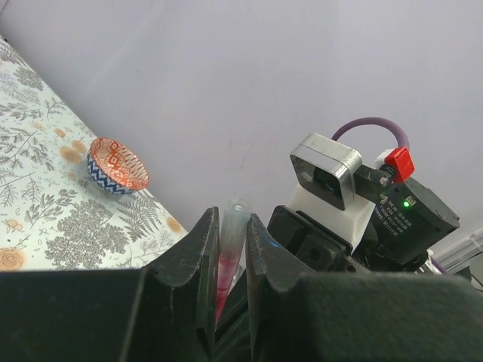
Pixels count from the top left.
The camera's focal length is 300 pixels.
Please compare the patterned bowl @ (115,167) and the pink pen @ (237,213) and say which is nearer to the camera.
pink pen
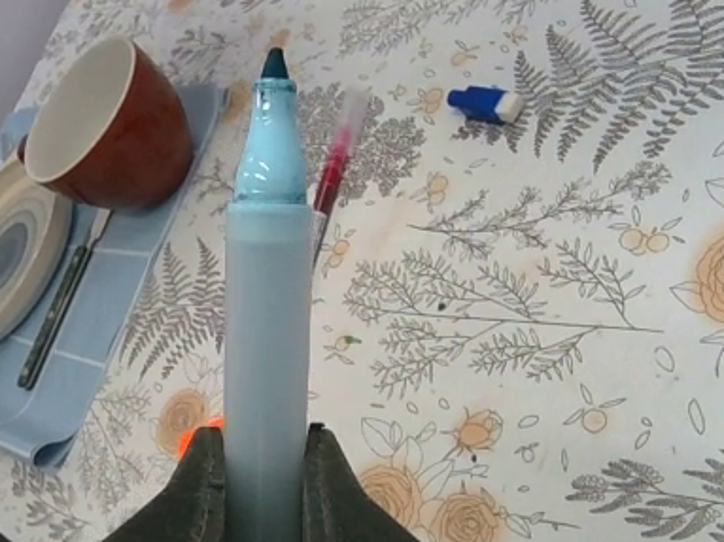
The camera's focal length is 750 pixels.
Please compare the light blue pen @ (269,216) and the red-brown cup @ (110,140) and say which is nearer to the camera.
light blue pen
